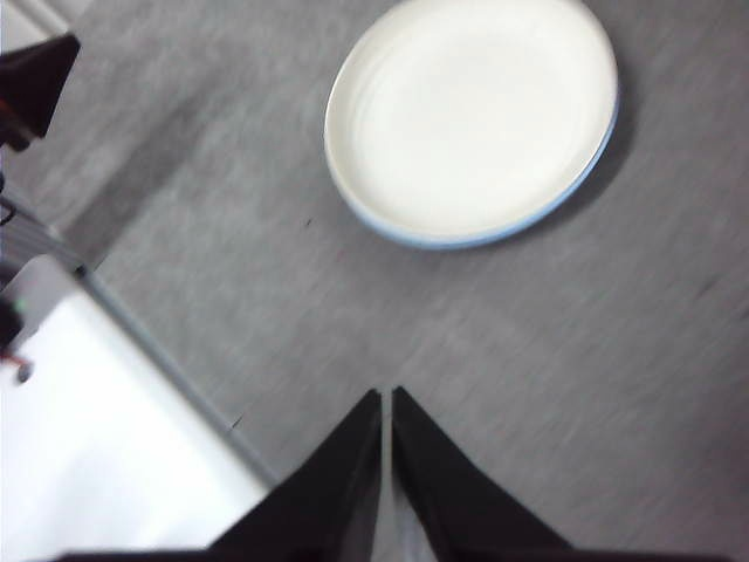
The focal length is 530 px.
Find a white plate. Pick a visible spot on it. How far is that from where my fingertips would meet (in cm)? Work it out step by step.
Where the fingertips would meet: pixel (388, 406), depth ≈ 12.3 cm
White plate: pixel (471, 114), depth ≈ 39.8 cm
Ahead = object depth − fingertip depth = 39.8 − 12.3 = 27.5 cm
Right of the fingertips ≈ 6.5 cm
Down from the fingertips ≈ -15.4 cm
Straight-line distance = √(ahead² + right² + down²) = √(27.5² + 6.5² + (-15.4)²) = 32.2 cm
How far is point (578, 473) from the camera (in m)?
0.293
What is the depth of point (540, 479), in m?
0.298
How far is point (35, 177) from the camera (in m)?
0.569
